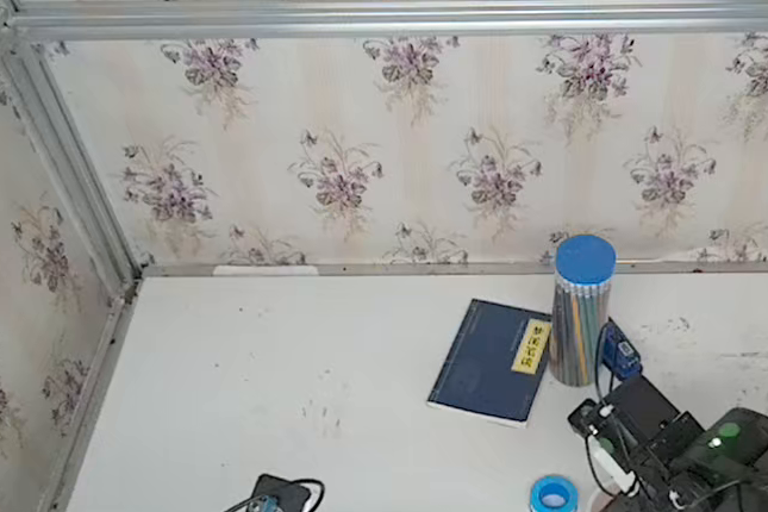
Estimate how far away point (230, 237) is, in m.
1.231
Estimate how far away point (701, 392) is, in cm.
111.0
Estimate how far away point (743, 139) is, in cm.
113.7
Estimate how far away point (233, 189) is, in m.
1.177
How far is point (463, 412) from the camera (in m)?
1.069
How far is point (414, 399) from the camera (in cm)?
108.8
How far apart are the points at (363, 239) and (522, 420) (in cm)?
37.8
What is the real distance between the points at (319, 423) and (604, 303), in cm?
37.9
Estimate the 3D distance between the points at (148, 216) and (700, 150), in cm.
75.5
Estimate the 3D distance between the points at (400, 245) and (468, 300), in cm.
13.8
